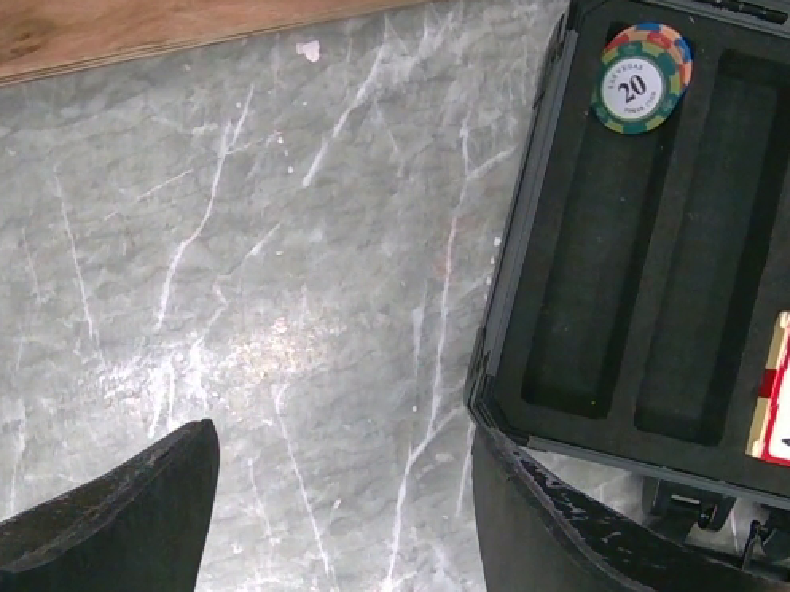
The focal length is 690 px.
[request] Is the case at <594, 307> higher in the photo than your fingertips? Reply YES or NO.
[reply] YES
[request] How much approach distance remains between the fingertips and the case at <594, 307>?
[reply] 0.143 metres
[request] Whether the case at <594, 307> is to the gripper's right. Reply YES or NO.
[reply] YES
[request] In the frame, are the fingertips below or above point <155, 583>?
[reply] above
